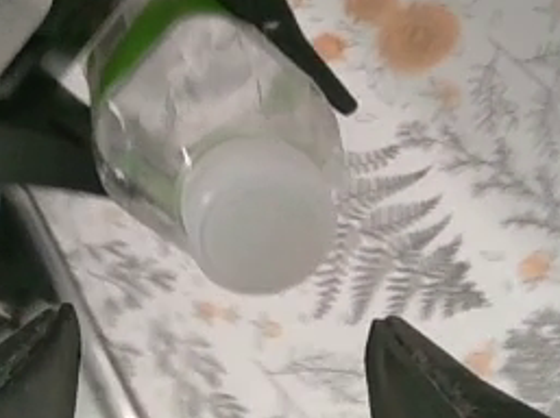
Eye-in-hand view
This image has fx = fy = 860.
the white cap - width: 0.032 meters
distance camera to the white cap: 0.178 meters
